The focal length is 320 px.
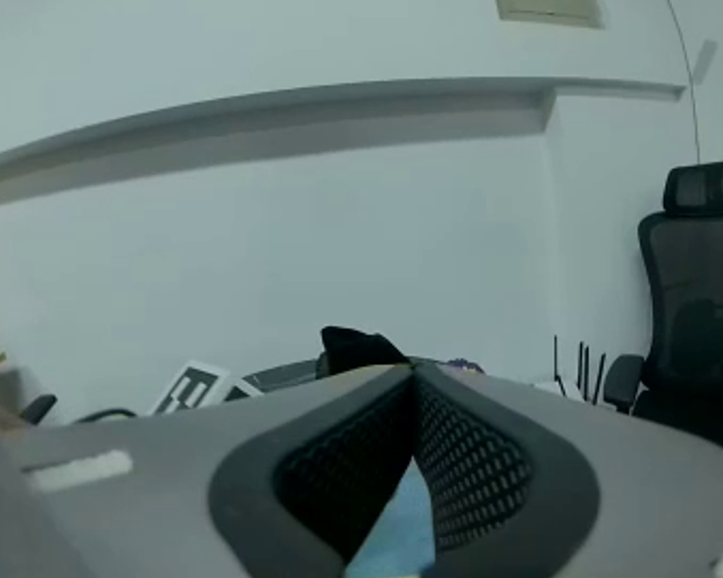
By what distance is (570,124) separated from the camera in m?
0.793

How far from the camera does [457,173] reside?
0.928m

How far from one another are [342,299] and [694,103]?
1550 mm

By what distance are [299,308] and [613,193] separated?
1104 millimetres

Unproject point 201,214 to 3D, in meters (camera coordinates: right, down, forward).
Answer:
(-0.496, -0.210, 0.947)

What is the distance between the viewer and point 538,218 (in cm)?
96.5

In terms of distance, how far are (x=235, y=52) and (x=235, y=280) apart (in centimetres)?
65.6

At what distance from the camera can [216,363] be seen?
1.056 meters

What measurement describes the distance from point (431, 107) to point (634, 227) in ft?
2.744

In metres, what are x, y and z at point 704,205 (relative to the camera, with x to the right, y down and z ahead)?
(1.032, -0.194, 0.623)

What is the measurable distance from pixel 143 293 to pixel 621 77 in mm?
1748

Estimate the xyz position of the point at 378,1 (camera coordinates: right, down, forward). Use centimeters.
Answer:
(1.6, -78.1, 66.5)

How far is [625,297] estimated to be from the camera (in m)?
0.930

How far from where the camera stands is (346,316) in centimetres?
102.5

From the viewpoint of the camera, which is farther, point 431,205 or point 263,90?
point 431,205

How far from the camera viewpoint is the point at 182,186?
0.927 meters

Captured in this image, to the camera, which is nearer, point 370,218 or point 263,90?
point 263,90

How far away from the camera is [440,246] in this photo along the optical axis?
38.59 inches

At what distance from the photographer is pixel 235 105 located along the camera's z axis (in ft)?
2.628

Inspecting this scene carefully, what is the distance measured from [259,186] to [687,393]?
4.837 feet
